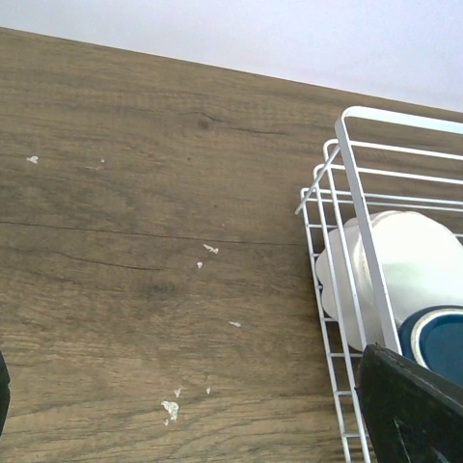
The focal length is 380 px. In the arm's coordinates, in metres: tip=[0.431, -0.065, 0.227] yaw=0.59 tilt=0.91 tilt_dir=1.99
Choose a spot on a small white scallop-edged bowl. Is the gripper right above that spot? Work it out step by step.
Small white scallop-edged bowl: pixel (430, 270)
Spot straight below the gripper: (122, 404)
Error right in the picture: about 0.246 m
Error up in the picture: about 0.100 m
Picture right, in the arm's axes = (cos(yaw), sin(yaw)) = (cos(0.59), sin(0.59)) = (0.831, 0.556)
Picture up, in the arm's axes = (-sin(yaw), cos(yaw)) = (-0.556, 0.831)
Move = error right * picture right + error up * picture up = 0.246 * (0.831, 0.556) + 0.100 * (-0.556, 0.831) = (0.149, 0.220) m
Goal = tip + move = (0.431, -0.065) + (0.149, 0.220) = (0.580, 0.155) m
Distance to move = sqrt(0.149^2 + 0.220^2) = 0.266 m
Lined up (within 0.02 m)? 0.266 >= 0.02, so no
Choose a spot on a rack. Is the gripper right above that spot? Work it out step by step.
Rack: pixel (353, 193)
Spot straight below the gripper: (122, 404)
Error right in the picture: about 0.148 m
Error up in the picture: about 0.134 m
Picture right, in the arm's axes = (cos(yaw), sin(yaw)) = (cos(0.59), sin(0.59)) = (0.831, 0.556)
Picture up, in the arm's axes = (-sin(yaw), cos(yaw)) = (-0.556, 0.831)
Move = error right * picture right + error up * picture up = 0.148 * (0.831, 0.556) + 0.134 * (-0.556, 0.831) = (0.048, 0.194) m
Goal = tip + move = (0.431, -0.065) + (0.048, 0.194) = (0.479, 0.129) m
Distance to move = sqrt(0.048^2 + 0.194^2) = 0.200 m
Lined up (within 0.02 m)? 0.200 >= 0.02, so no
